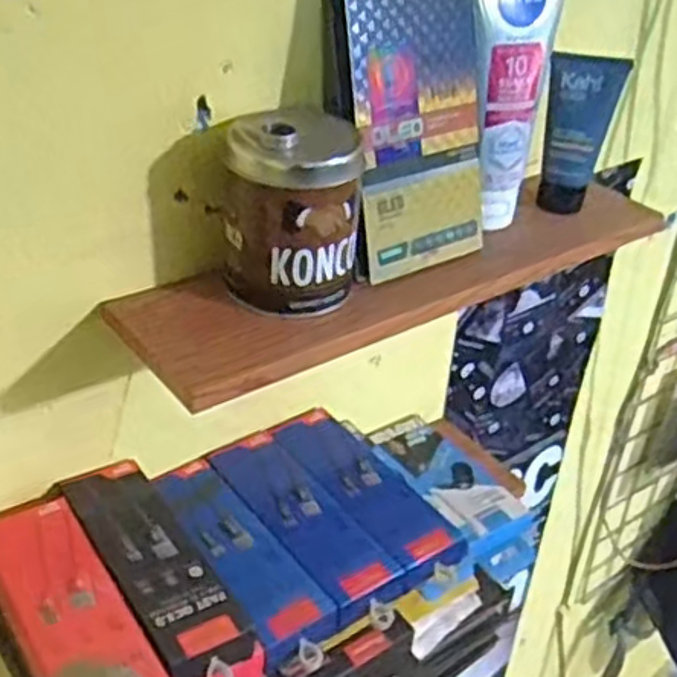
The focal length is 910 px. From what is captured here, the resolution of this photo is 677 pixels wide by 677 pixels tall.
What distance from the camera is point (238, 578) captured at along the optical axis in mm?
540

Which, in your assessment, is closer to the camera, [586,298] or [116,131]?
[116,131]

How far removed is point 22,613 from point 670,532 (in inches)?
37.58

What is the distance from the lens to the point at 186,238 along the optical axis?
524 mm

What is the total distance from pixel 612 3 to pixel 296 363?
387 mm

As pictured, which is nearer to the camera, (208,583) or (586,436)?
(208,583)

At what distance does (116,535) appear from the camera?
1.694 feet

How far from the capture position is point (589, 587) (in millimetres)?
1221

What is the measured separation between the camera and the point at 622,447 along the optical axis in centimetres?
104.5

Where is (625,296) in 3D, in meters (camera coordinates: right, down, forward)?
(0.285, -0.042, 0.915)

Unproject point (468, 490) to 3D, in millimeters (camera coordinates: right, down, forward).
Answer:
(97, 112, 683)

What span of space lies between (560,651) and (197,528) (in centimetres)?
84.7

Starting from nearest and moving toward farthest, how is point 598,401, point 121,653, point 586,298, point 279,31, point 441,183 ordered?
point 121,653, point 279,31, point 441,183, point 586,298, point 598,401

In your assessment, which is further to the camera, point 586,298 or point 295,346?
point 586,298

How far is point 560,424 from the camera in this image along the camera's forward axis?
0.938 meters

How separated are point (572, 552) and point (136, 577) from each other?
30.61 inches

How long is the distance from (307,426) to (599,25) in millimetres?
363

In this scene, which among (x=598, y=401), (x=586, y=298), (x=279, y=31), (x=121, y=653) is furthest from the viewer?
(x=598, y=401)

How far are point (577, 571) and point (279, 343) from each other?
0.820 metres

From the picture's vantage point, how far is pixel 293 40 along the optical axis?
0.506 metres

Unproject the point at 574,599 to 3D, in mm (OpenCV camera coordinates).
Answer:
(309, 343, 1215)

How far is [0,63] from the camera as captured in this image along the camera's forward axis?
0.406 metres

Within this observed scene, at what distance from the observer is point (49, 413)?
1.720 feet
